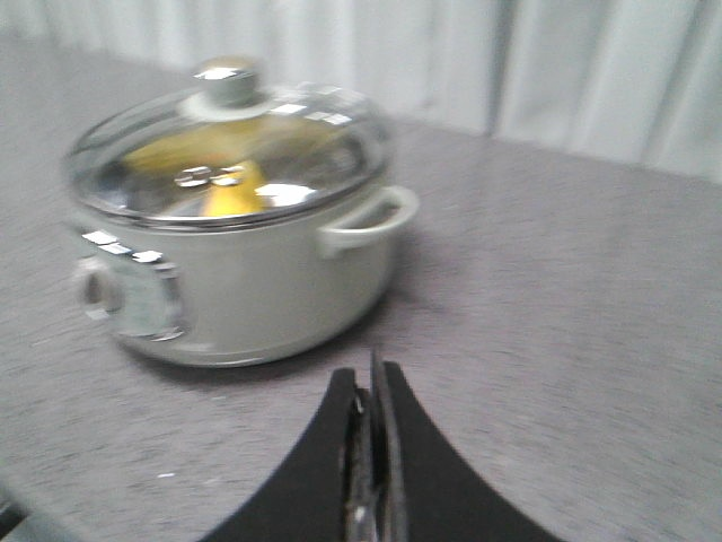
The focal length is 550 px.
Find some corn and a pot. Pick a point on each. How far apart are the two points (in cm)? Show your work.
Corn: pixel (232, 193), depth ≈ 35.1 cm
Pot: pixel (237, 260), depth ≈ 34.4 cm
Offset across the image ≈ 4.2 cm
Depth offset = 35.1 - 34.4 = 0.7 cm
Total distance = √(offset across the image² + depth offset²) = √(4.2² + 0.7²) = 4.3 cm
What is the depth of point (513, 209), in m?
0.608
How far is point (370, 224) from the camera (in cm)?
38.6
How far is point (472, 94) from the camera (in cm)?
74.0
